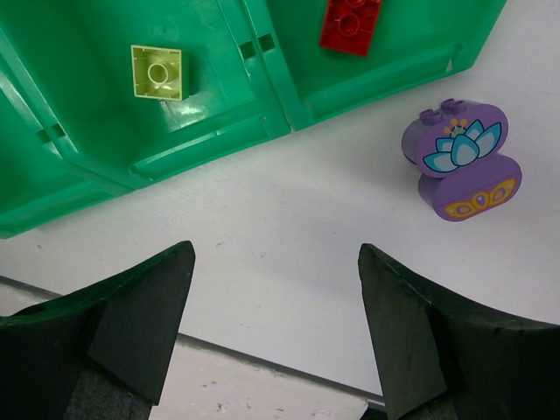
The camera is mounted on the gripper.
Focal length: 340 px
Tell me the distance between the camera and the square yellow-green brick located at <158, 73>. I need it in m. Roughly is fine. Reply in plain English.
0.23 metres.
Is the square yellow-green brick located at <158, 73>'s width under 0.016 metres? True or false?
false
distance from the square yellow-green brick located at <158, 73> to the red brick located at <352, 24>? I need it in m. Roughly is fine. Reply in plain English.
They're about 0.13 metres apart.
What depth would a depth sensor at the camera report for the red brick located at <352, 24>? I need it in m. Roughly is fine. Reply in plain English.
The camera is 0.21 metres from the red brick located at <352, 24>.
